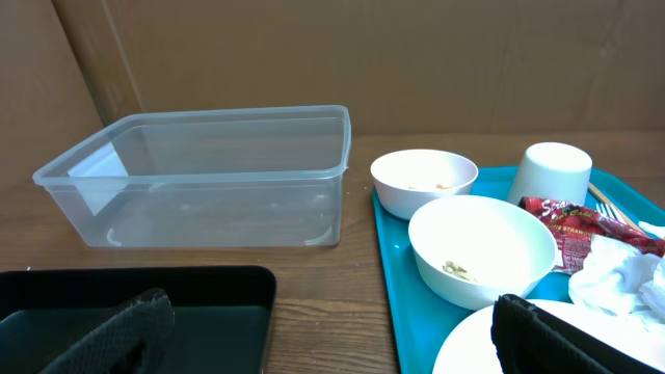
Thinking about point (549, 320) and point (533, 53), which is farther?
point (533, 53)

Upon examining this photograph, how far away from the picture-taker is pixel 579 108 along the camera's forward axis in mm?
550

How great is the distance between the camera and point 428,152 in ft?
1.428

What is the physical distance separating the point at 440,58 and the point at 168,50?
433 mm

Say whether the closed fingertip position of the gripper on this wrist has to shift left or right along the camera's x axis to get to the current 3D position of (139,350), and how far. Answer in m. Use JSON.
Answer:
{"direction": "left", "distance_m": 0.046}

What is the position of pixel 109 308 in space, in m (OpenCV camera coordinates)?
(-0.206, 0.110, 0.307)

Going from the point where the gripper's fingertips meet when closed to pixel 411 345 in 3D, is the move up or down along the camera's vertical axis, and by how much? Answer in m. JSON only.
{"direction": "down", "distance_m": 0.087}

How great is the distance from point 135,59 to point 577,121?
29.44 inches

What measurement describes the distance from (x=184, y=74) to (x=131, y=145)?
0.163 m

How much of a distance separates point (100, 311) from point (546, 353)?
0.355 m

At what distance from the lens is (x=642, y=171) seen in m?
0.452

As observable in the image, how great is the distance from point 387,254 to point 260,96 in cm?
37.2

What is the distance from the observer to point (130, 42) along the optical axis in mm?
544

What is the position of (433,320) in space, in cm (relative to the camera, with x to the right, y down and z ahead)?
(8.2, 10.9, 27.7)

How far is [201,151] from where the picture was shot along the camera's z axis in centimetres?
49.5

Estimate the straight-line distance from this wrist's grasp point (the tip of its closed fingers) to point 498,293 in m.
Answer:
0.207

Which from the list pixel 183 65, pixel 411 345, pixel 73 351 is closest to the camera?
pixel 73 351

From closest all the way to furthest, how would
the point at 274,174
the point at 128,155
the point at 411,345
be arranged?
the point at 411,345
the point at 274,174
the point at 128,155

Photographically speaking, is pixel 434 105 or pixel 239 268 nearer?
pixel 239 268

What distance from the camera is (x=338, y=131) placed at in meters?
0.457

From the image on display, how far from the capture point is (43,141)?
1.860 ft

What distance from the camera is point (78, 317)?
30.0 centimetres

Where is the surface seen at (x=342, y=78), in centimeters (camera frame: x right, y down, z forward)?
(1.4, -17.7, 54.4)

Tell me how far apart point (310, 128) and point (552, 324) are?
0.410m

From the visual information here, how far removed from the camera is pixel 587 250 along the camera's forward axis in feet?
0.975

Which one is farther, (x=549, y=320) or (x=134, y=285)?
(x=134, y=285)

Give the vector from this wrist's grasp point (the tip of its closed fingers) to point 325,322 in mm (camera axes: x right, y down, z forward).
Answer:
(-6, 80, 190)
